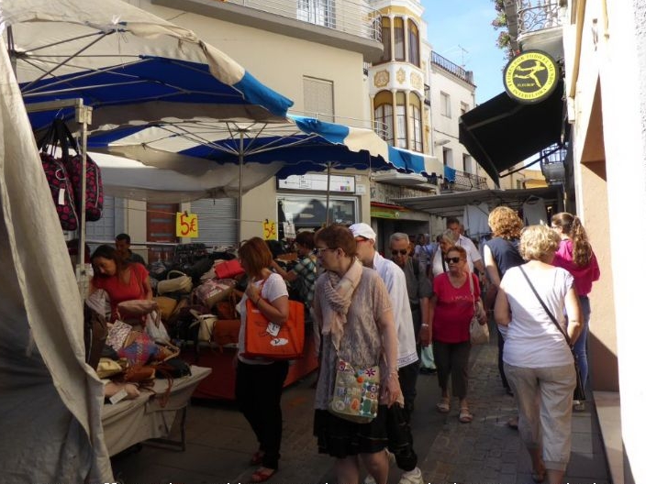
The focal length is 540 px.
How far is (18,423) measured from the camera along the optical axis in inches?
114

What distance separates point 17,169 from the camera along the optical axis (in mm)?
2682

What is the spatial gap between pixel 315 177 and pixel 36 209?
1415 centimetres

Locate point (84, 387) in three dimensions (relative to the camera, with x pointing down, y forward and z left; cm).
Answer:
(74, 281, 122)

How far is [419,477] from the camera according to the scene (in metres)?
3.73

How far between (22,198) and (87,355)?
976 mm

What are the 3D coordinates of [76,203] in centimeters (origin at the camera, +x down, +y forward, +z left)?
(-25, 355, 160)

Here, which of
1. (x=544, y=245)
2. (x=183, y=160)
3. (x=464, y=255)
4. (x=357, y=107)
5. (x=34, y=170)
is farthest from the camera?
(x=357, y=107)

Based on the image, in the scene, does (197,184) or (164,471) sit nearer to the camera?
(164,471)

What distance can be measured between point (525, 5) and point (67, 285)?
29.0 feet

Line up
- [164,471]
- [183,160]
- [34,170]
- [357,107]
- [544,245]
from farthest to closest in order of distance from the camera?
[357,107] > [183,160] > [164,471] > [544,245] > [34,170]

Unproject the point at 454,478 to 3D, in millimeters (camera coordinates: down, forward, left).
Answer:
(1720, 3985, -956)

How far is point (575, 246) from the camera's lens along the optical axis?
15.8 feet

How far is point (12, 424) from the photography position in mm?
2905

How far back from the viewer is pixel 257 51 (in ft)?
50.5

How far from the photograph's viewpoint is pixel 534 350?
340 cm

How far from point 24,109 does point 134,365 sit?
190cm

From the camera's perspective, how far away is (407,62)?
79.0ft

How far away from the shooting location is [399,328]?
13.3 feet

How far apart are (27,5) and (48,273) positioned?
4.42ft

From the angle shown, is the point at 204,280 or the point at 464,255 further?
the point at 204,280

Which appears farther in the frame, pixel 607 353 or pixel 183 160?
pixel 183 160

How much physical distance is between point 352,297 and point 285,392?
320 centimetres
